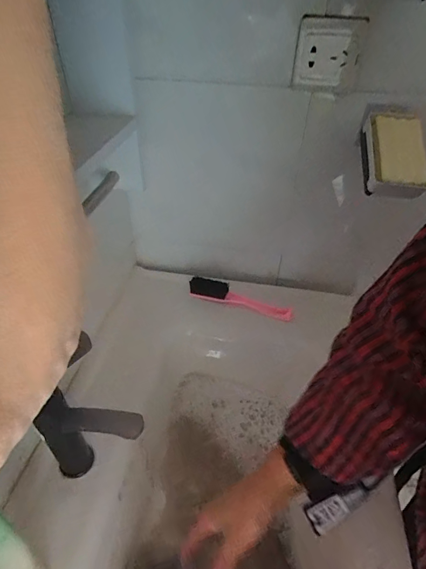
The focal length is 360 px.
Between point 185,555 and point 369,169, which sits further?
point 369,169

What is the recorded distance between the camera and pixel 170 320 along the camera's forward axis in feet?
2.24

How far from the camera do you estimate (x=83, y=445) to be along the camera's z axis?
474 millimetres

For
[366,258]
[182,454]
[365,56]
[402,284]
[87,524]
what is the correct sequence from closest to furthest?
[402,284] < [87,524] < [365,56] < [182,454] < [366,258]

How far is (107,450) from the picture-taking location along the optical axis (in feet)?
1.59

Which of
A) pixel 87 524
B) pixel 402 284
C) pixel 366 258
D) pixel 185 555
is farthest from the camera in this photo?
pixel 366 258

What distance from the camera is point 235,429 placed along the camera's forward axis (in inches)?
24.04

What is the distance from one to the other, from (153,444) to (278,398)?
22.8 centimetres

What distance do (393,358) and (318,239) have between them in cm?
37.6

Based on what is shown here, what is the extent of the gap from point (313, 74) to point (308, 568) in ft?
2.26

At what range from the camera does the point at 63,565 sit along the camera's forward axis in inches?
16.29

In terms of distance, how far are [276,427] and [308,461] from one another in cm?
24.8

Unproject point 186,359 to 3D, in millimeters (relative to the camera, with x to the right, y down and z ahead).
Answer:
(-50, 141, 670)

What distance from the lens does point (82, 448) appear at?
0.47 m

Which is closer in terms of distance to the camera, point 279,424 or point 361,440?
point 361,440

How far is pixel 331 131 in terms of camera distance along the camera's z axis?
1.849ft

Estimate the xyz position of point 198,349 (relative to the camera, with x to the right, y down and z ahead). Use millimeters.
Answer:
(-27, 122, 680)

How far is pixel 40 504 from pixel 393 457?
0.40 m

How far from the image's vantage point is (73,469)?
459 millimetres

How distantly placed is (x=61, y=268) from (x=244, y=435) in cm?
48.7

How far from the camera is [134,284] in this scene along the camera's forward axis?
0.71m

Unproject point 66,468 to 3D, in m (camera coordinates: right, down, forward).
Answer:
(-0.186, 0.233, 0.455)

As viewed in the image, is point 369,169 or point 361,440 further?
point 369,169
